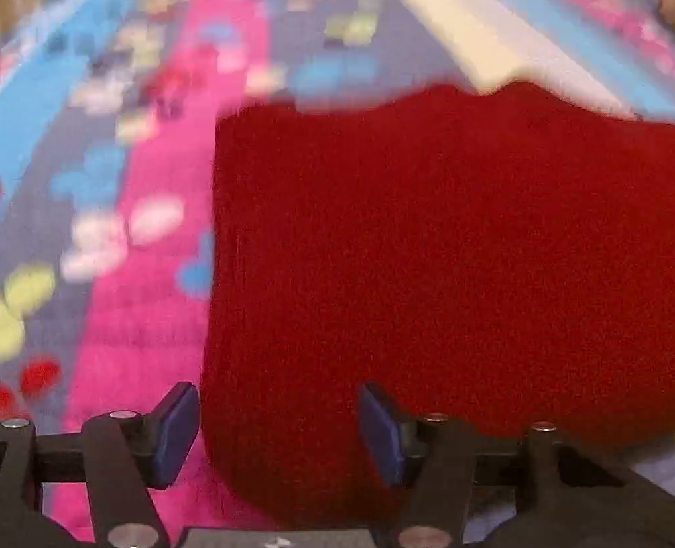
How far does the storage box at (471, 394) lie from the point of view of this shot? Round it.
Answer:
I can't see the storage box here.
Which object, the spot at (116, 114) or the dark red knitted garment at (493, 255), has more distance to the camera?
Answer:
I'd go with the spot at (116, 114).
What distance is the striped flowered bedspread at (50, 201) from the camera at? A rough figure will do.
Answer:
Depth: 321 mm.
